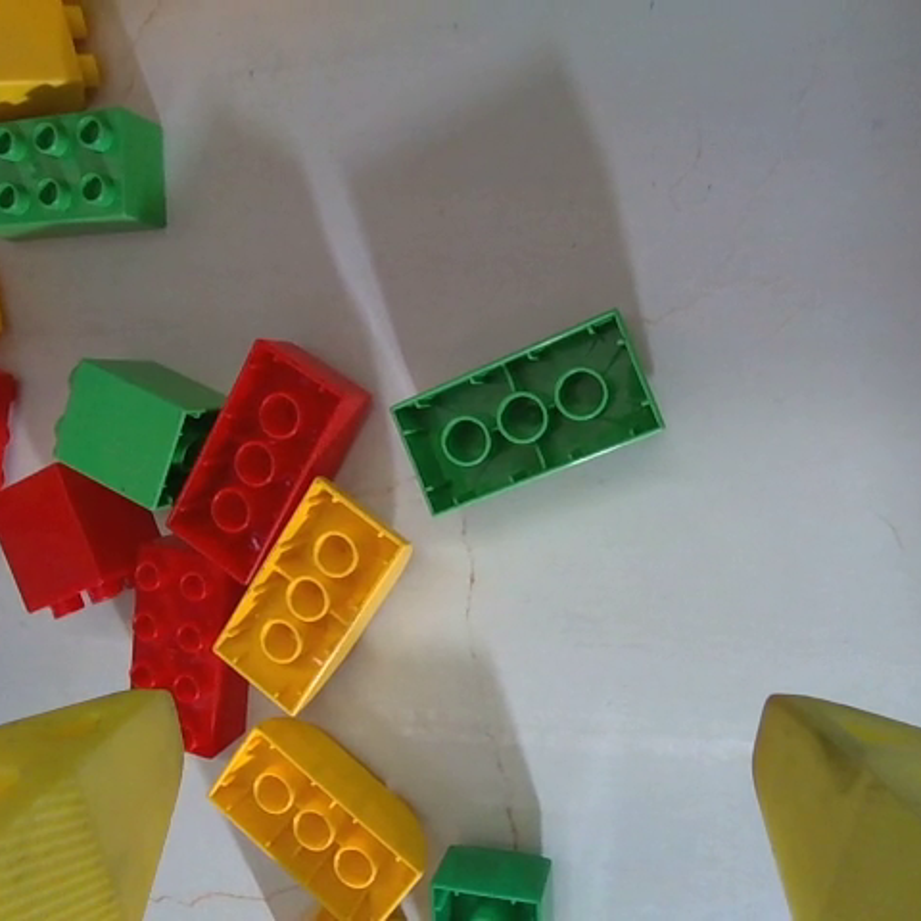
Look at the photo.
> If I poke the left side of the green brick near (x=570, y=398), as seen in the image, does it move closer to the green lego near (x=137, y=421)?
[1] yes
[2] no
[2] no
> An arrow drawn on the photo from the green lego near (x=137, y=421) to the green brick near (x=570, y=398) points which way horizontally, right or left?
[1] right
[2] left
[1] right
